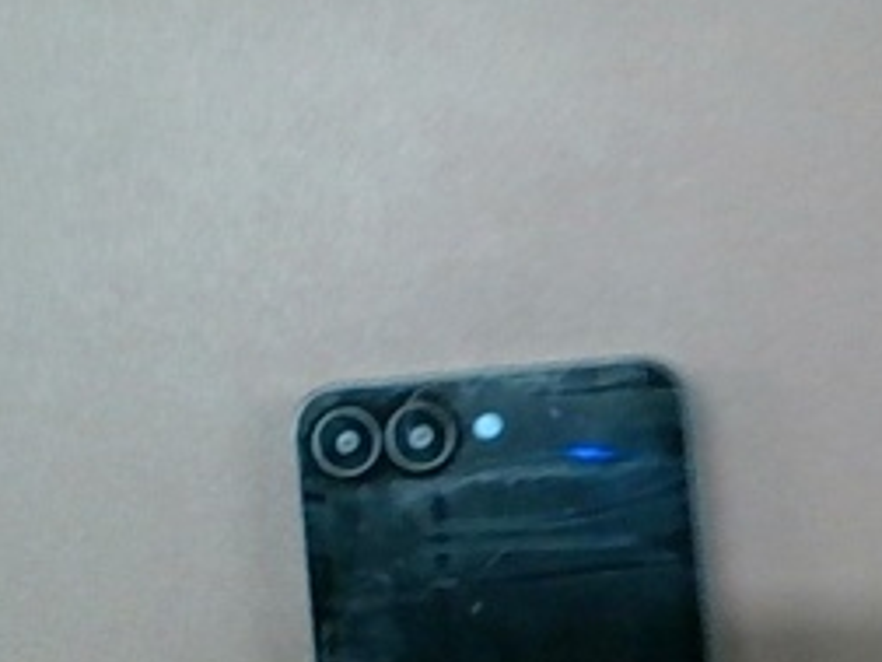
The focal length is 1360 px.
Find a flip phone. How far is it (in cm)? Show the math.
Location: (512, 600)
Edge pixels: (312, 619), (706, 583)
Apparent size = √((706 − 312)² + (619 − 583)²) = 396 px
Real size ≈ 7.1 cm
Distance from the camera = focal length × real size ÷ apparent size = 1360 × 7.1 ÷ 396 = 24.4 cm
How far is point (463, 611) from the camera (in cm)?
24.2
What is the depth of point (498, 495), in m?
0.242
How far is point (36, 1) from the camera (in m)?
0.256
